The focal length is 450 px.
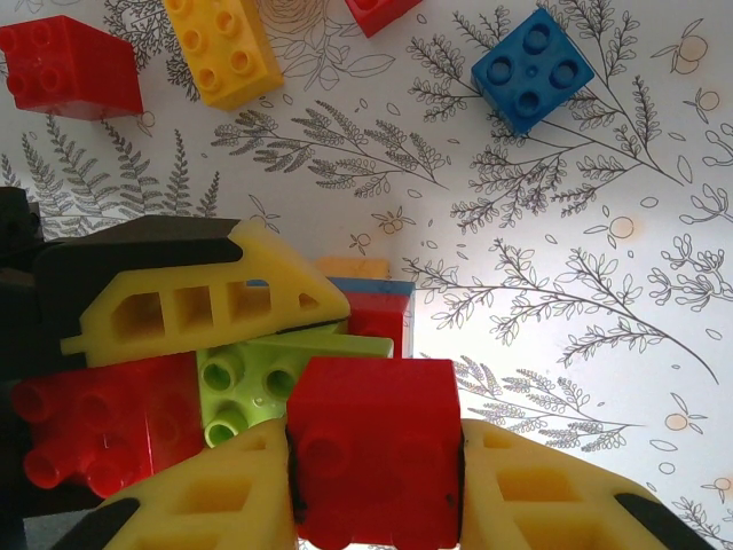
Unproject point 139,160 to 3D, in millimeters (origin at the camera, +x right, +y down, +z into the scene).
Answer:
(-114, -56, 219)

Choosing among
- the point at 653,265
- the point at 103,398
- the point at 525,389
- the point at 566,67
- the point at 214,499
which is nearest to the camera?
the point at 214,499

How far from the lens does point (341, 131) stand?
0.197 metres

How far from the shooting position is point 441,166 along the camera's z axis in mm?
192

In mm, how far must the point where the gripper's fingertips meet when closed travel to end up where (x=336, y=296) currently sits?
39

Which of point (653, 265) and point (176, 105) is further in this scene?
point (176, 105)

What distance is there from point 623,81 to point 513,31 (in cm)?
5.0

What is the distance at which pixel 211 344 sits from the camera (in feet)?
0.335

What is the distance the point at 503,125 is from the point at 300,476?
158 millimetres

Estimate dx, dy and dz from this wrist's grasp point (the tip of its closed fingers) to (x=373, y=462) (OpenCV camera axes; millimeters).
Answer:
(0, -3, -15)

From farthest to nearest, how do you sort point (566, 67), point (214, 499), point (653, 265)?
1. point (653, 265)
2. point (566, 67)
3. point (214, 499)

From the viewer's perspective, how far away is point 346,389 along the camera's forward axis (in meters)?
0.083

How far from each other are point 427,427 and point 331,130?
0.153 metres

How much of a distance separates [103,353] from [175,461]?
3.3 cm

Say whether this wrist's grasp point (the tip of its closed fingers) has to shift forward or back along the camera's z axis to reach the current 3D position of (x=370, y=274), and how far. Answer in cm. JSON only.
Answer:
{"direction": "forward", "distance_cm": 9.7}

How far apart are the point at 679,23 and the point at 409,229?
0.127 meters

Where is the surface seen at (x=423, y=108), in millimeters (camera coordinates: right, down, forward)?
(23, -70, 189)

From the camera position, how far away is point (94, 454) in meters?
0.098

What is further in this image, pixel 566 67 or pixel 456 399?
pixel 566 67

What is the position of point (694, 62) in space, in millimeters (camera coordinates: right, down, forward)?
(122, -80, 166)

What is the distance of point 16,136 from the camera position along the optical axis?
23.0 centimetres

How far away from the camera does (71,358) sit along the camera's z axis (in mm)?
88

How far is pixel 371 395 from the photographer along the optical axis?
8.1 cm

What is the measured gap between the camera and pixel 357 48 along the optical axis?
18.9 cm

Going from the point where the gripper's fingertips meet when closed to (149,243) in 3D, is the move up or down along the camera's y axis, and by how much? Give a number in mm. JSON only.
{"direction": "up", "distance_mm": 42}

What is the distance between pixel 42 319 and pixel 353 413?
6.2 centimetres

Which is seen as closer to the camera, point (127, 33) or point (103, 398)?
point (103, 398)
